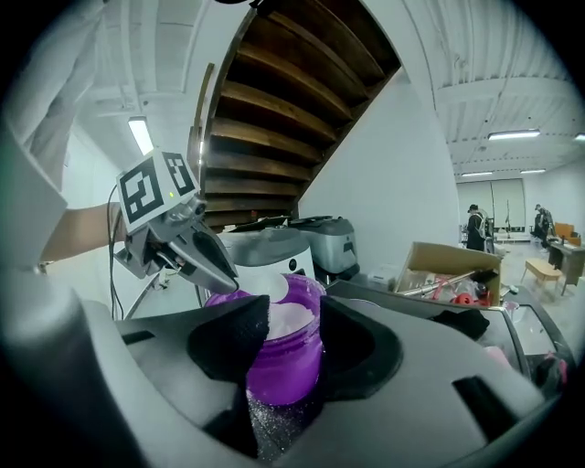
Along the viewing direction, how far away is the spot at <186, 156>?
123.6 cm
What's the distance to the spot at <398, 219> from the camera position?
106.8 cm
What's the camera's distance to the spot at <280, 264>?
55.5 cm
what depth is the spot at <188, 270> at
13.1 cm
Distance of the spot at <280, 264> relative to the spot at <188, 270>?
44.0 cm
